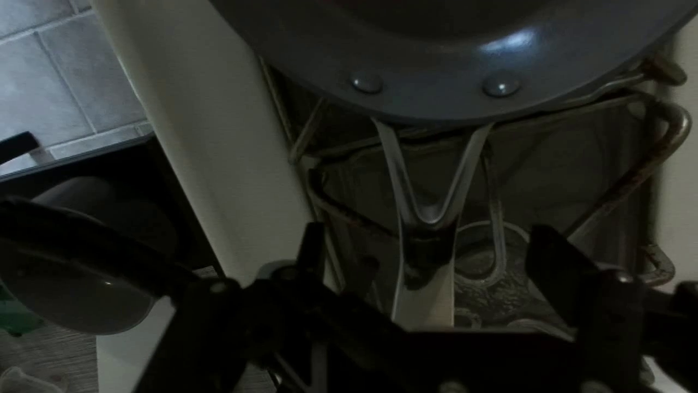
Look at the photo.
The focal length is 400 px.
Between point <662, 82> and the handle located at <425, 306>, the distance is 16.9 centimetres.
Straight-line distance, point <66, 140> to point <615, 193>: 146.6 centimetres.
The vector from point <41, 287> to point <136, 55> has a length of 37.6 centimetres.
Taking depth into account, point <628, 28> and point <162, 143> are 23.6 centimetres apart.
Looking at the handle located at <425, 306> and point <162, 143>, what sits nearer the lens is the handle located at <425, 306>.
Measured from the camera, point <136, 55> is 21.8 centimetres away.
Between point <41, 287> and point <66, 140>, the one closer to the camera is point <41, 287>.
